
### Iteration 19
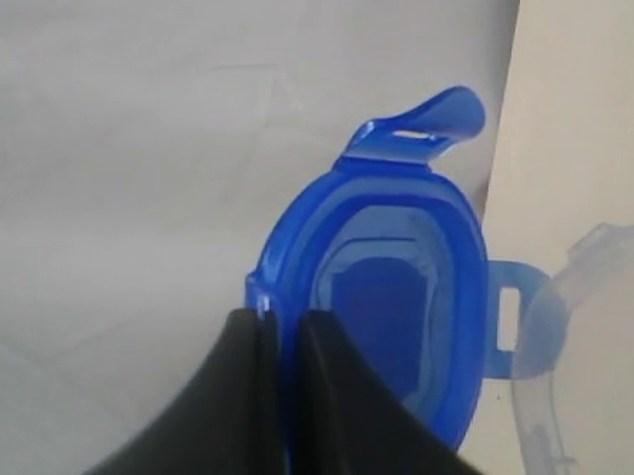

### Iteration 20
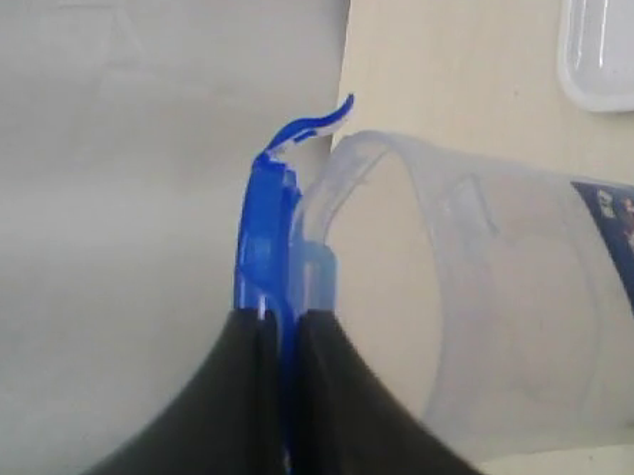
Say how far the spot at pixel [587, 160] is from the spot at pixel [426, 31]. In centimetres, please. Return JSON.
{"estimate_cm": 17.1}

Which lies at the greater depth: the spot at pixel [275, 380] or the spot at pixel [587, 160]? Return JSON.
{"estimate": "spot at pixel [587, 160]"}

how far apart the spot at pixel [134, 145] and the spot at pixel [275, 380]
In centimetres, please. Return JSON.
{"estimate_cm": 45.1}

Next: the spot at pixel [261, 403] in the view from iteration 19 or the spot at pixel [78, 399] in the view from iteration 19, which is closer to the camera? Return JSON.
{"estimate": "spot at pixel [261, 403] in the view from iteration 19"}

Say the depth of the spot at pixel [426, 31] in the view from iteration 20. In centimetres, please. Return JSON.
{"estimate_cm": 45.5}

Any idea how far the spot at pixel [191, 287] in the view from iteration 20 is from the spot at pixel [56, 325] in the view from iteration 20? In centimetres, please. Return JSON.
{"estimate_cm": 10.2}

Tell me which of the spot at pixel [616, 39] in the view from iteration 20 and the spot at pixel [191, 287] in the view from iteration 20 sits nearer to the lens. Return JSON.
{"estimate": "spot at pixel [616, 39] in the view from iteration 20"}

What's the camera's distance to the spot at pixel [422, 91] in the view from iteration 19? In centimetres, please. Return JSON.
{"estimate_cm": 55.3}

